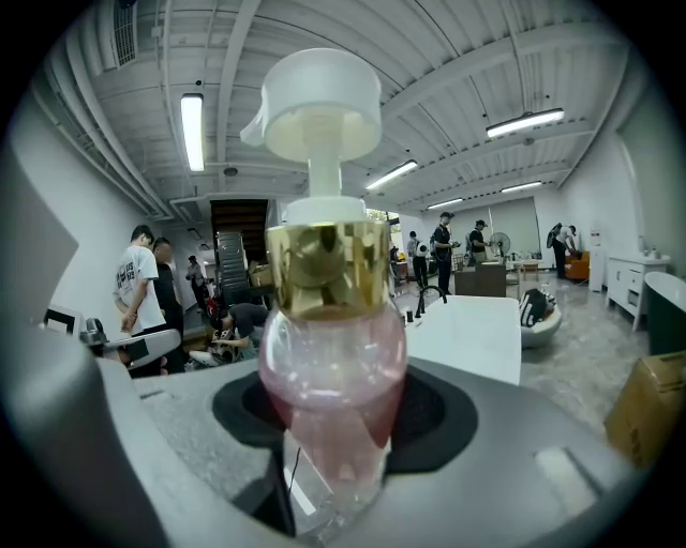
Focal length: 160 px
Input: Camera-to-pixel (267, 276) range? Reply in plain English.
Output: About 9.6 ft from the camera.
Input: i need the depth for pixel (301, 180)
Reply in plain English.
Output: It's 10.1 ft away.
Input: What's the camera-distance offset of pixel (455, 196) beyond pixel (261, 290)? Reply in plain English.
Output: By about 5.4 ft.
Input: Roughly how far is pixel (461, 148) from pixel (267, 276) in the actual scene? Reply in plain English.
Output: The distance is about 14.5 ft.
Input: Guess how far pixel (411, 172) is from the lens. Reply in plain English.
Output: It's roughly 10.6 ft from the lens.
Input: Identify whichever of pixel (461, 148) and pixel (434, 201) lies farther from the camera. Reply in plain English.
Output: Pixel (434, 201) is further away.
